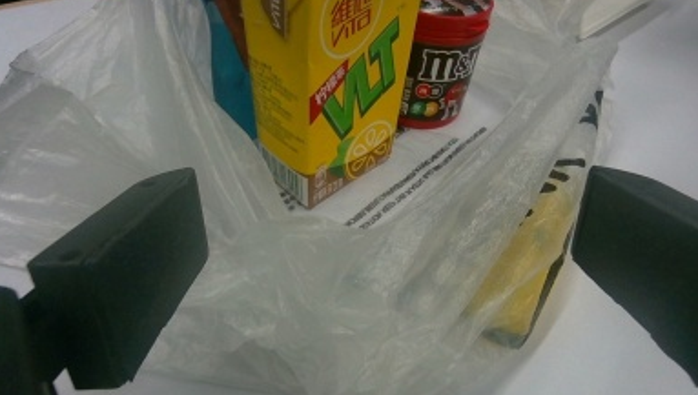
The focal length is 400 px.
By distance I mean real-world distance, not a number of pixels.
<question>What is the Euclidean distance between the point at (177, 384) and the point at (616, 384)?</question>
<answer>My estimate is 6.7 inches.</answer>
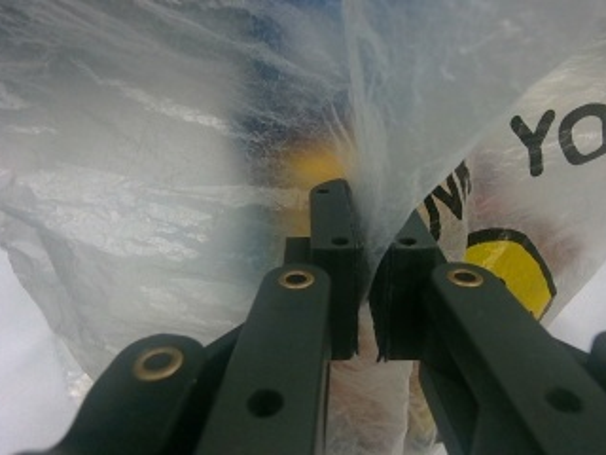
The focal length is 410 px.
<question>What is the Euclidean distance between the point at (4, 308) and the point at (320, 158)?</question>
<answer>My estimate is 7.8 inches.</answer>
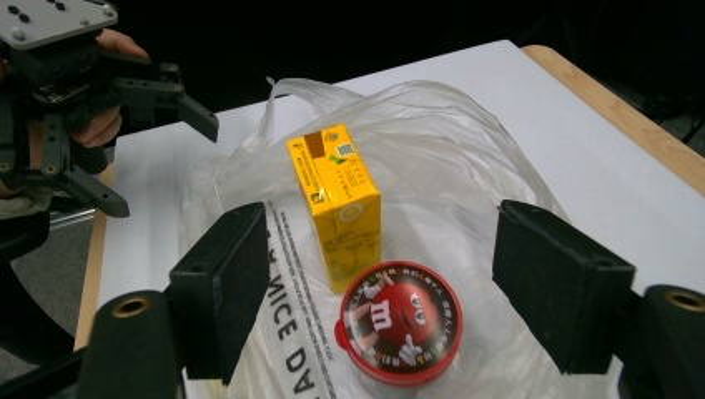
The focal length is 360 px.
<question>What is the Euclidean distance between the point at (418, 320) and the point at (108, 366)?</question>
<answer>My estimate is 6.1 inches.</answer>
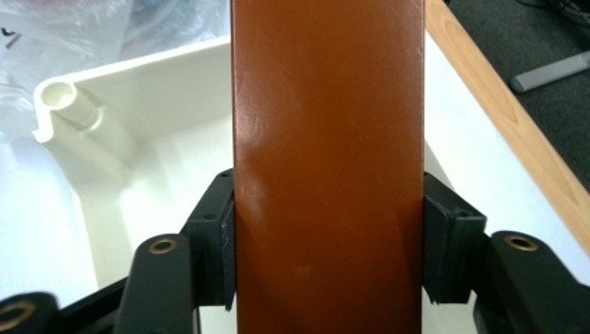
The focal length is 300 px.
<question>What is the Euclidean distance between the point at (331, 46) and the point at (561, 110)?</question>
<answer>My estimate is 58.3 inches.</answer>
